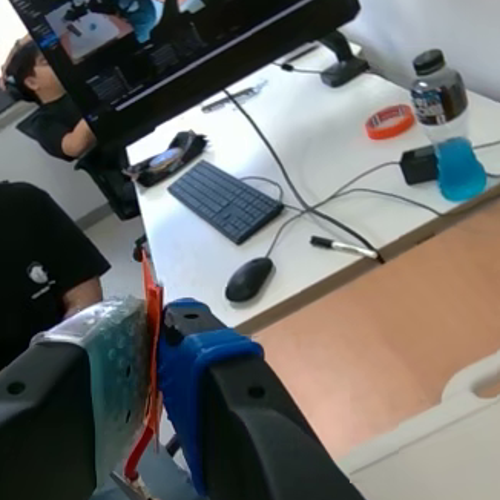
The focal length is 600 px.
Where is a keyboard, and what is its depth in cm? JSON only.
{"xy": [230, 204], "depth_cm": 120.8}
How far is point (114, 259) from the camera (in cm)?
292.9
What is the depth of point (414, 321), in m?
0.780
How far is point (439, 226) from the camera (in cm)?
89.7
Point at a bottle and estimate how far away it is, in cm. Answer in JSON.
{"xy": [439, 95], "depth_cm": 80.3}
